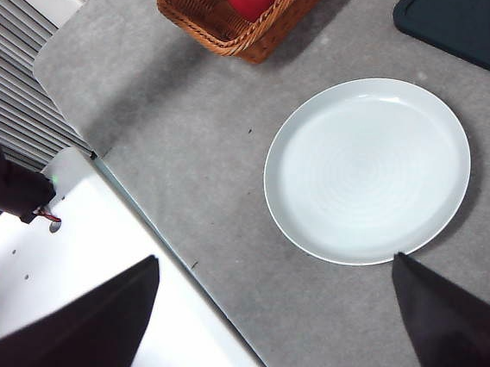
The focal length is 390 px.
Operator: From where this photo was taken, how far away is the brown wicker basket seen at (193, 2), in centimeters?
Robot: About 52.8 centimeters
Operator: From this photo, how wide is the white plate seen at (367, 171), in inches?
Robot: About 7.3 inches
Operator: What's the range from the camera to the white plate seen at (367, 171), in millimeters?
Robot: About 364 millimeters
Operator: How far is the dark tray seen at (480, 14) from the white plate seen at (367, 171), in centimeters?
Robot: About 19.4 centimeters
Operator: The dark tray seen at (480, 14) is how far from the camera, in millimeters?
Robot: About 384 millimeters
